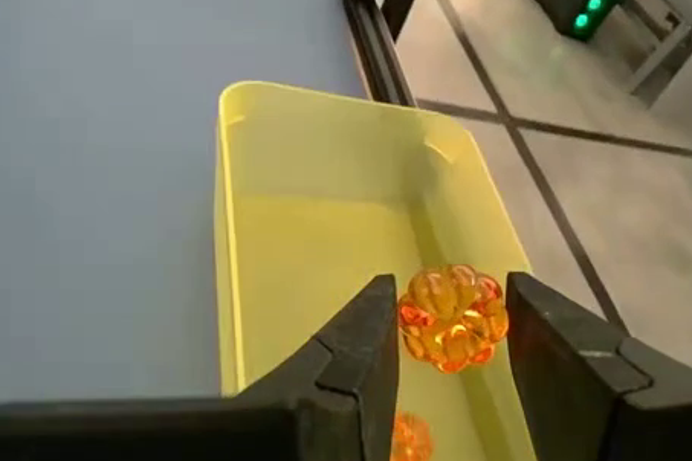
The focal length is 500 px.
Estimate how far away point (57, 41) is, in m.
0.276
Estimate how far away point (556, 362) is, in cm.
7.5
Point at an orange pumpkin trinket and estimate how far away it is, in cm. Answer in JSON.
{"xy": [451, 318], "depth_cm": 10.6}
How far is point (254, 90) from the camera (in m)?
0.218
